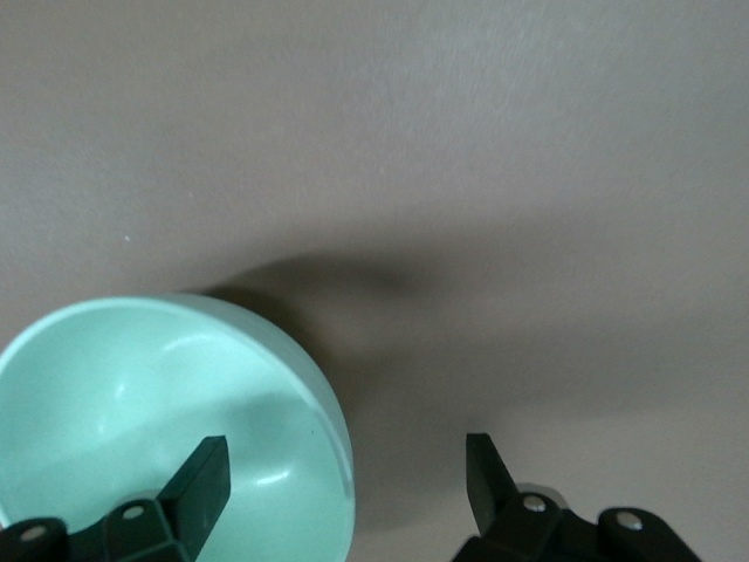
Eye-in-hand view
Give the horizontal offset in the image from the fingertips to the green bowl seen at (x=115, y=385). left: 4 inches
